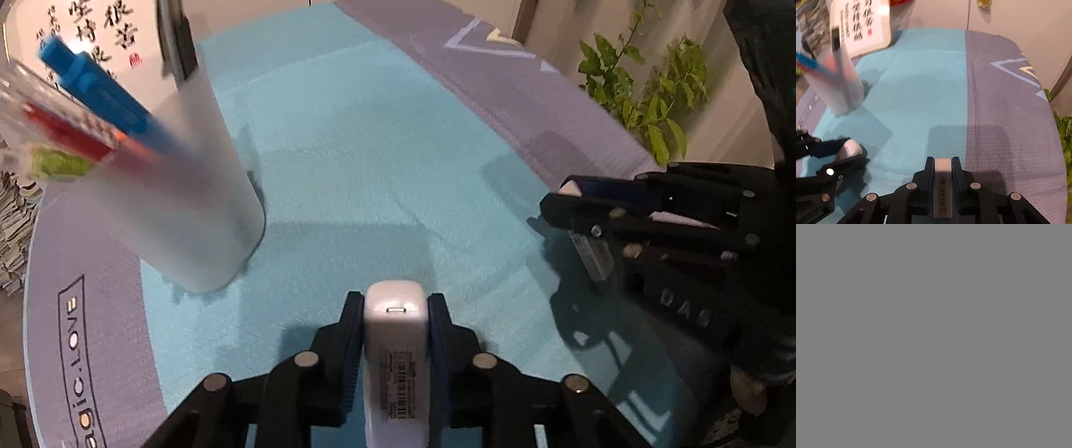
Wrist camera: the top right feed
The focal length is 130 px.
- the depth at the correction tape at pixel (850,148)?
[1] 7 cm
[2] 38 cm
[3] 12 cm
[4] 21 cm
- 3
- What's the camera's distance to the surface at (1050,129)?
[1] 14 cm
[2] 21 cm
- 1
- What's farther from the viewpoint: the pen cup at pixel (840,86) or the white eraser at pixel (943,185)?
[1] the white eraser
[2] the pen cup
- 2
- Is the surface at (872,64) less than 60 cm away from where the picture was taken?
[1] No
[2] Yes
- 2
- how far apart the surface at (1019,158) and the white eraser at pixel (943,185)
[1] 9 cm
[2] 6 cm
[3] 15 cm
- 1
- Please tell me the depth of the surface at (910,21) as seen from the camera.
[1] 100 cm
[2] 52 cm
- 2
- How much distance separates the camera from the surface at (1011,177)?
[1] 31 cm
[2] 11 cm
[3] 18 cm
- 2
